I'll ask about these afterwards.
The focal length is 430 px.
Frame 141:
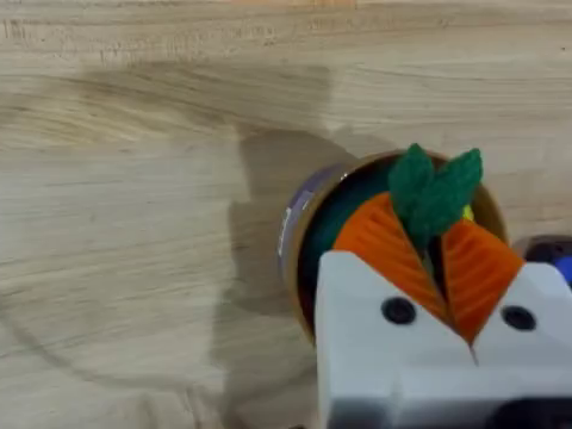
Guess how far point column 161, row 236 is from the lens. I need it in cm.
30.9
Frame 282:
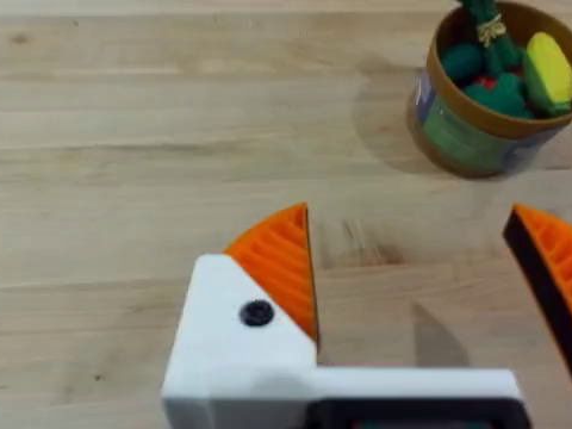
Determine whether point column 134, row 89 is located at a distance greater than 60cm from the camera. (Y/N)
N
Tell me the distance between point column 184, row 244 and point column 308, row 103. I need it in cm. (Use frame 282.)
12.8
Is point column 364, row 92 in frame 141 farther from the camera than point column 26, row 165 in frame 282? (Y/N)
Y
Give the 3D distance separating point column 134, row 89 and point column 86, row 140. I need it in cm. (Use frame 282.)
4.6
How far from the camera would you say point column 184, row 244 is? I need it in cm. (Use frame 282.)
26.0
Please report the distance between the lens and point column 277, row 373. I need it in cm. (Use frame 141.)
33.7
